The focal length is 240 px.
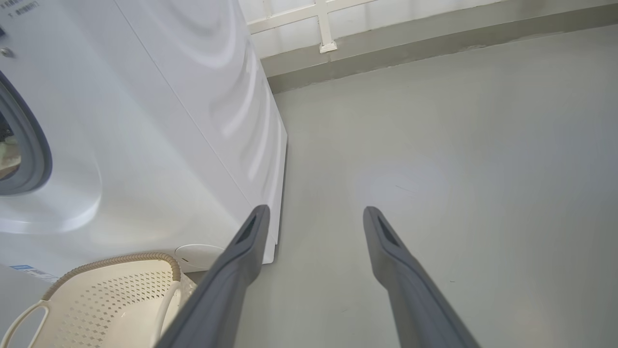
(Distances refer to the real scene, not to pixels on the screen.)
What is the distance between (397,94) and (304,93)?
34.4cm

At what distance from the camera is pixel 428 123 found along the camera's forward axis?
1.929 ft

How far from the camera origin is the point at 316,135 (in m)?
0.688

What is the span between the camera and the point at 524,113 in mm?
516

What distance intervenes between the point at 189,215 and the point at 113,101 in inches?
6.85

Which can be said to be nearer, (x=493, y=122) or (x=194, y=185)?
(x=194, y=185)

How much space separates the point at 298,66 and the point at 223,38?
0.563m

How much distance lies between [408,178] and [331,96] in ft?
1.477

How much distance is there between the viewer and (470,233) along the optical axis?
377 mm

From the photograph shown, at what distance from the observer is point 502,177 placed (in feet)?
1.398

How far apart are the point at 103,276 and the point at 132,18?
17.46 inches

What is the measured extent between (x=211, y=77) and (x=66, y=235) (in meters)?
0.352

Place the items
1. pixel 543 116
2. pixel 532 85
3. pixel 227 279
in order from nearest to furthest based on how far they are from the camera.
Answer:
pixel 227 279, pixel 543 116, pixel 532 85

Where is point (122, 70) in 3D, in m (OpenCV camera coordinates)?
(-0.159, -0.088, 0.192)

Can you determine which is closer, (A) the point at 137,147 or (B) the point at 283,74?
(A) the point at 137,147

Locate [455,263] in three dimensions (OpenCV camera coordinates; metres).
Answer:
(0.221, 0.135, 0.355)

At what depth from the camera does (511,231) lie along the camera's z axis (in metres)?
0.360

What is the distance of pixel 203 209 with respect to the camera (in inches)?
12.36

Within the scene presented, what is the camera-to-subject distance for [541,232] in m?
0.345

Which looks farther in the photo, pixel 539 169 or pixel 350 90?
pixel 350 90

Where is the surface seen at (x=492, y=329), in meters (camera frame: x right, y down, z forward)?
(0.232, 0.198, 0.288)

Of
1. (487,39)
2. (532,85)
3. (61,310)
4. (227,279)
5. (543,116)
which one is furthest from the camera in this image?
(487,39)

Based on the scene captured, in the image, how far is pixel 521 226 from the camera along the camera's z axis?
1.181 ft
